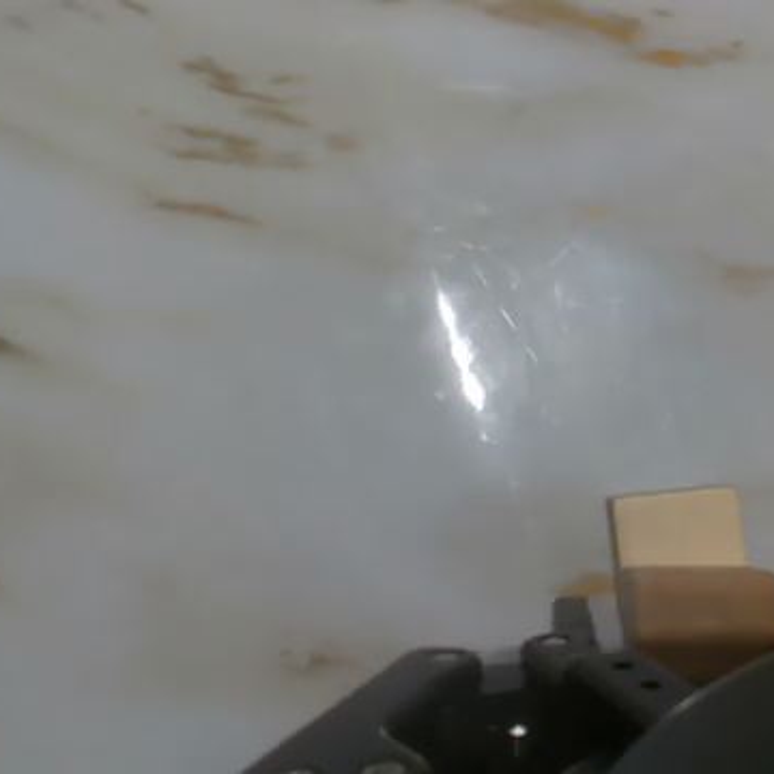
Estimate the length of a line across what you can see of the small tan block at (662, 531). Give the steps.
True span ≈ 3.2 cm
Edge pixels: (613, 537), (739, 524)
Apparent span = √((739 - 613)² + (537 - 524)²) = 127 px
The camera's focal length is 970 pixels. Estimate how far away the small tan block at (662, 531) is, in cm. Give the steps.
Depth = focal length × true span / apparent span = 970 × 3.2 / 127 = 24.4 cm
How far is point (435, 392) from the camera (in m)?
0.26
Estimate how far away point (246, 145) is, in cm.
26.8
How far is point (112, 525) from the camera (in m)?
0.26
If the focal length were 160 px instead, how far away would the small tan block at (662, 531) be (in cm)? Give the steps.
Depth = focal length × true span / apparent span = 160 × 3.2 / 127 = 4.0 cm
